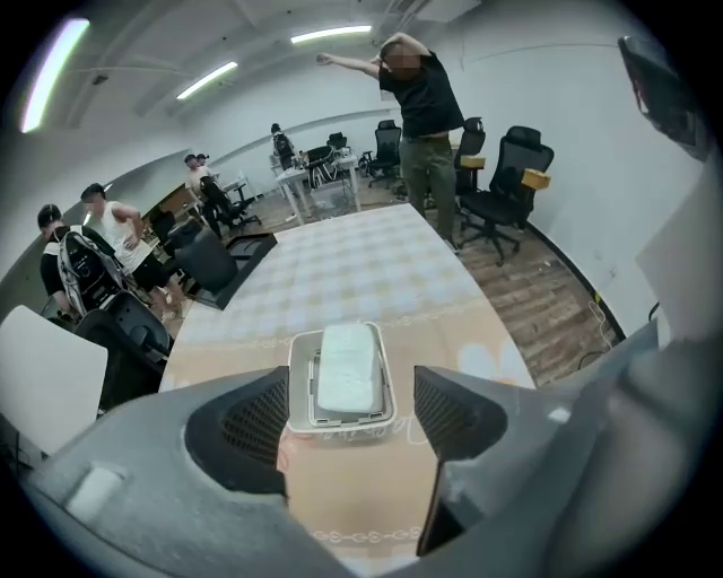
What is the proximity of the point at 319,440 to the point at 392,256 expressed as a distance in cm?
39.5

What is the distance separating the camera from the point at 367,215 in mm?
590

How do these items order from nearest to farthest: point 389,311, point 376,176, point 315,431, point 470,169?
1. point 315,431
2. point 389,311
3. point 470,169
4. point 376,176

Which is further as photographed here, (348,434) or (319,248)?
(319,248)

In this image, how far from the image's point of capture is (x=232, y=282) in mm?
426

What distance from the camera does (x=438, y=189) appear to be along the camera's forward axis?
1082 mm

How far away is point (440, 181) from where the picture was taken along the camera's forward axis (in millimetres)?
1024

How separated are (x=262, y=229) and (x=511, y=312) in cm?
331.9

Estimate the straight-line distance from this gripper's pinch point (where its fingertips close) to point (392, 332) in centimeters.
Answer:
18.6

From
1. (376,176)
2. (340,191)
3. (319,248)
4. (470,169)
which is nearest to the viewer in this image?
(319,248)

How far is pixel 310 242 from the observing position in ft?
1.749

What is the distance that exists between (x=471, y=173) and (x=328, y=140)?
3.786 metres

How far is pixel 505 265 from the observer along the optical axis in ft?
4.136

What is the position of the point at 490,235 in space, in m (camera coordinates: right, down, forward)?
(1.264, -0.482, 1.355)

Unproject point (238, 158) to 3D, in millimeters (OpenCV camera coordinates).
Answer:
(-3025, -3247, 3221)

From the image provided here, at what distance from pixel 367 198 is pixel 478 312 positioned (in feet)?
9.204

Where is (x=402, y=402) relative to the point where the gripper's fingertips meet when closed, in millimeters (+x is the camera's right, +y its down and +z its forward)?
(55, 112, 101)

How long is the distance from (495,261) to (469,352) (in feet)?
5.155

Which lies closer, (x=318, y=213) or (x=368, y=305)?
(x=368, y=305)

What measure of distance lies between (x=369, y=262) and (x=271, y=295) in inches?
10.21

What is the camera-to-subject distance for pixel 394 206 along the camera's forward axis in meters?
0.606

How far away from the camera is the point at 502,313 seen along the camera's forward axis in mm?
1017

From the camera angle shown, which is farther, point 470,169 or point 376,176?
point 376,176

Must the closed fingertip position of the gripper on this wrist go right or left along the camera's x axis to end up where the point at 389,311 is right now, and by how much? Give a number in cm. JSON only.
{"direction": "right", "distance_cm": 5.1}

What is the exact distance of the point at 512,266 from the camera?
123.9cm

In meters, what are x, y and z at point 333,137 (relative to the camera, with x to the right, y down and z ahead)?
(-0.568, -3.516, 3.262)

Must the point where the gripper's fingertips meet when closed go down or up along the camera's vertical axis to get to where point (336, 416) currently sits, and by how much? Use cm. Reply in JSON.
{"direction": "down", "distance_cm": 9.6}
